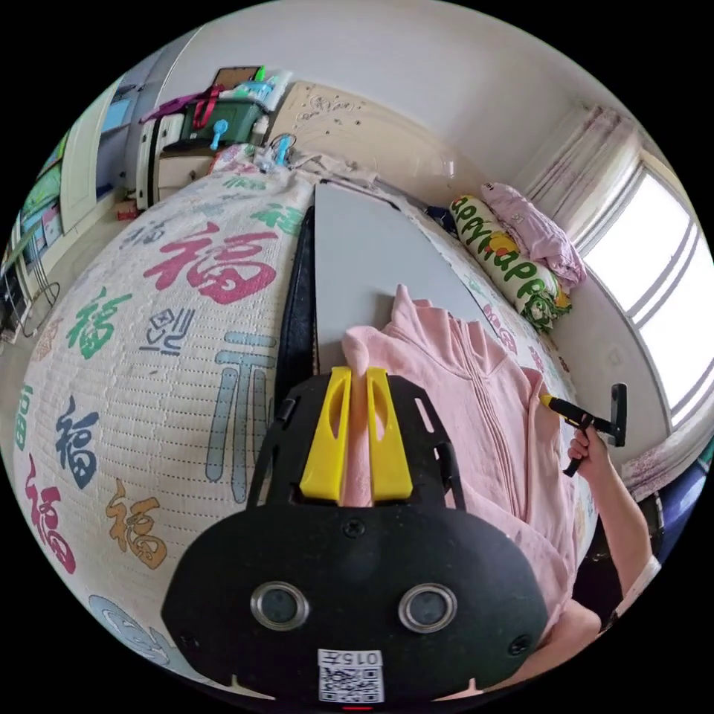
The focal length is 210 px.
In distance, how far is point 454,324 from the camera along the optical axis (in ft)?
1.201

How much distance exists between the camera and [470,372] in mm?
321

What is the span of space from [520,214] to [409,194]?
96.6cm

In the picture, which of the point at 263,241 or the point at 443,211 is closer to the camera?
the point at 263,241

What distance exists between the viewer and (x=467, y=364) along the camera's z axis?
0.329 meters

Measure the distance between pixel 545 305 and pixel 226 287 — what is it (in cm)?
147.8

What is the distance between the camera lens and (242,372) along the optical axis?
0.666 ft

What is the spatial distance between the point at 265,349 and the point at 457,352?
0.292m

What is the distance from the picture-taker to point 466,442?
0.242 meters

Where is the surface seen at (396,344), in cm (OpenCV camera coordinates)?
(4.4, -2.6, 26.6)

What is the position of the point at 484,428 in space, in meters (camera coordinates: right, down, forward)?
(0.178, 0.092, 0.268)

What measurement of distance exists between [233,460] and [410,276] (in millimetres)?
479

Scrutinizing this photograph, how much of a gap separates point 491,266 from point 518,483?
122.8 cm

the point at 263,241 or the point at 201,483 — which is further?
the point at 263,241

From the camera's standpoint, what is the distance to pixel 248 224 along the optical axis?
1.174 ft

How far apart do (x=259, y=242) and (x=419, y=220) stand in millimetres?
1064

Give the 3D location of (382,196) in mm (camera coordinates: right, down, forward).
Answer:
(124, -1019, 1029)

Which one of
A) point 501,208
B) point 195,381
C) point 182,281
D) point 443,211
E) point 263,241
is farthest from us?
point 443,211

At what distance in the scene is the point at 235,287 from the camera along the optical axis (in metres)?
0.259

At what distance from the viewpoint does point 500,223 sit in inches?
40.73

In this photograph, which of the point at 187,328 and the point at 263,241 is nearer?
the point at 187,328

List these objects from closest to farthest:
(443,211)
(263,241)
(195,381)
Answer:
(195,381)
(263,241)
(443,211)

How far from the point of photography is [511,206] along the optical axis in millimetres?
898
